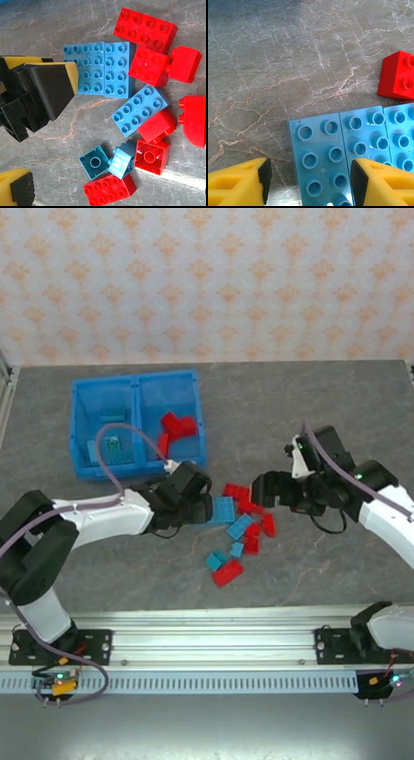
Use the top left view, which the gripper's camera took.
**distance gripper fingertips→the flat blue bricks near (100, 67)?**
17.9 centimeters

